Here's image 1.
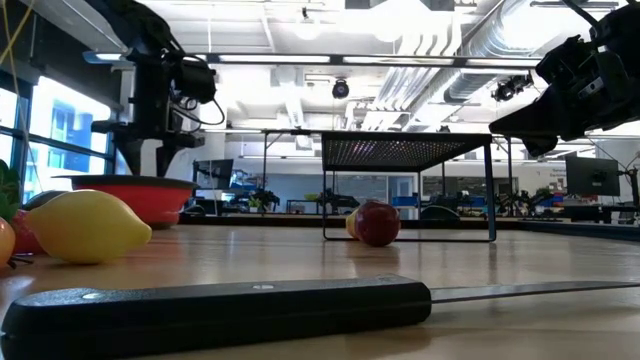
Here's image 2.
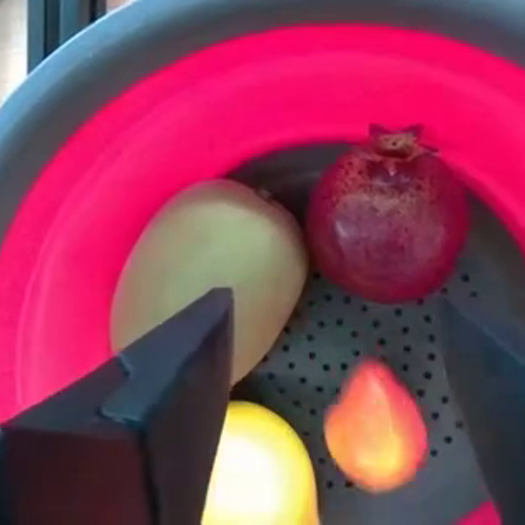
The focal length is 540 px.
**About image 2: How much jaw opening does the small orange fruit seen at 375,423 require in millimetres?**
33mm.

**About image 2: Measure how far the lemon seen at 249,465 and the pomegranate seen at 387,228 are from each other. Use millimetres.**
83mm.

